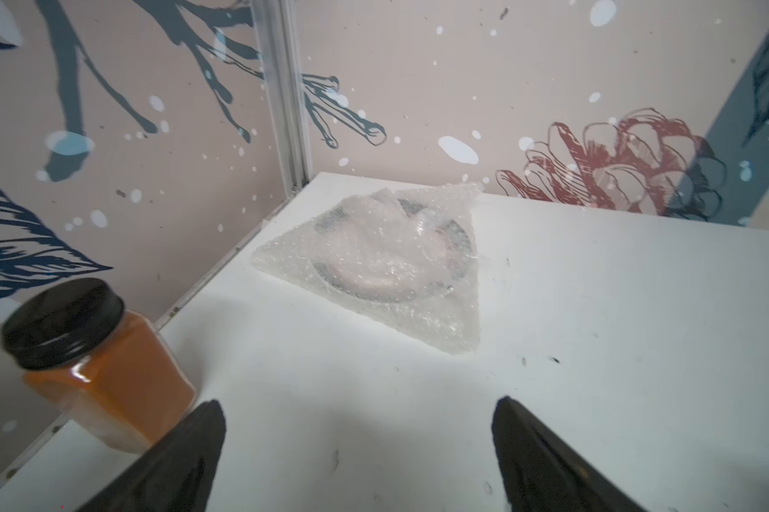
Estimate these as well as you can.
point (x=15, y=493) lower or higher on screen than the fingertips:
lower
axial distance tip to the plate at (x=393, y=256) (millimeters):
227
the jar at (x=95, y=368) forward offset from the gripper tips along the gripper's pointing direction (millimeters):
39
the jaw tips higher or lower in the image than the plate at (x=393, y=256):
lower
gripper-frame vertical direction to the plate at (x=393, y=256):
down
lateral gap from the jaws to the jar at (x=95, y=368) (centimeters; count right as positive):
-12.9
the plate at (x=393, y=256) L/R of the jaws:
right
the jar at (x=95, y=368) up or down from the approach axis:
down
